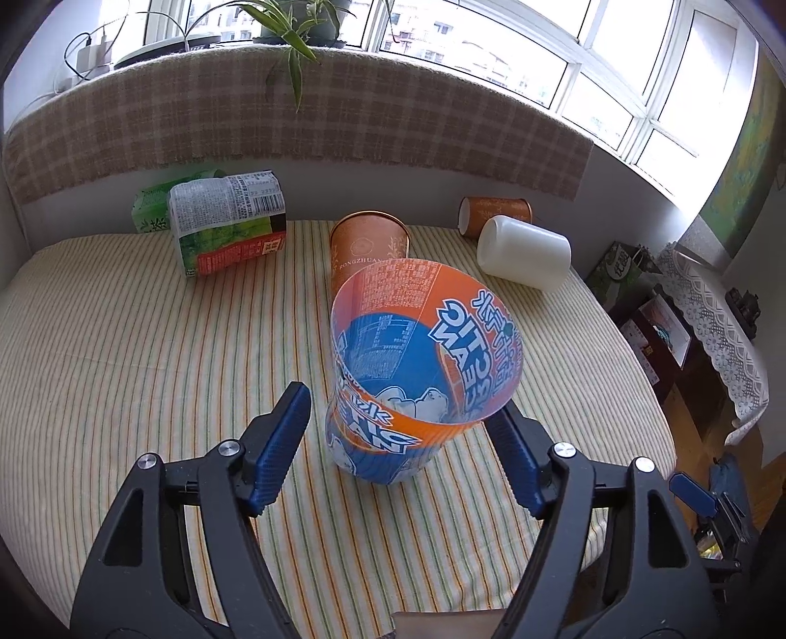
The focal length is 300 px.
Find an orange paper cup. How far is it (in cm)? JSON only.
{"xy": [366, 245], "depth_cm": 22.3}
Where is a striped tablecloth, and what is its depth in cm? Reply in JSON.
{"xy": [147, 344], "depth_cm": 18.1}
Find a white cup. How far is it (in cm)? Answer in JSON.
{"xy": [523, 253], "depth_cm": 30.2}
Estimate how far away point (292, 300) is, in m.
0.25
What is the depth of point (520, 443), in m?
0.08
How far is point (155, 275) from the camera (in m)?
0.22
